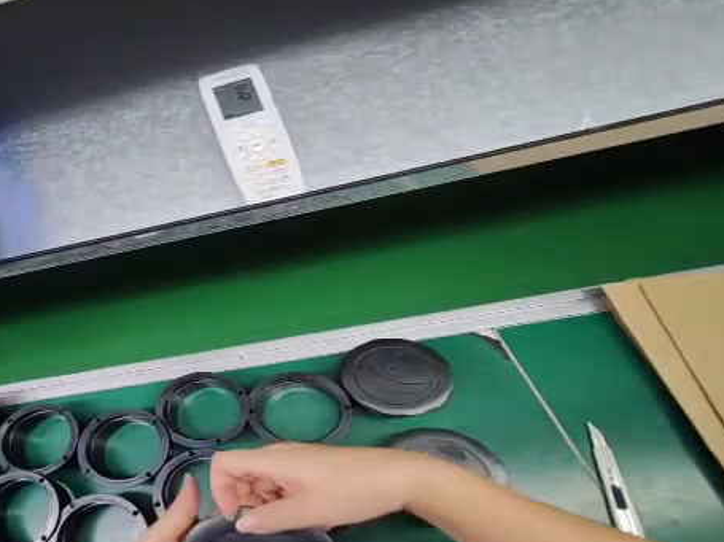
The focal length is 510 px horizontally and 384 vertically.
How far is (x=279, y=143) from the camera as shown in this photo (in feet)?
1.330

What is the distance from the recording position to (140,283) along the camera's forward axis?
916 millimetres

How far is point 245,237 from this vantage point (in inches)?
35.27

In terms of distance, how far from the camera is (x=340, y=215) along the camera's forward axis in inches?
35.97

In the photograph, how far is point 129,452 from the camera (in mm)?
639

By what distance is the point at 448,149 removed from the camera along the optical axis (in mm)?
441

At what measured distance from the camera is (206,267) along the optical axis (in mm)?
906

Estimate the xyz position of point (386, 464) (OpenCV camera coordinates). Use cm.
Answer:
(1.3, 16.1, 33.9)

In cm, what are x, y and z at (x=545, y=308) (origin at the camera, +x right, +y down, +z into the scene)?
(21.6, 6.5, 76.9)

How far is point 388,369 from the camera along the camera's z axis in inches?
25.11

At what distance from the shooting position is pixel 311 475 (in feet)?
1.082

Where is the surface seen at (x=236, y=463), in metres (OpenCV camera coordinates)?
(-0.082, 0.176, 0.337)
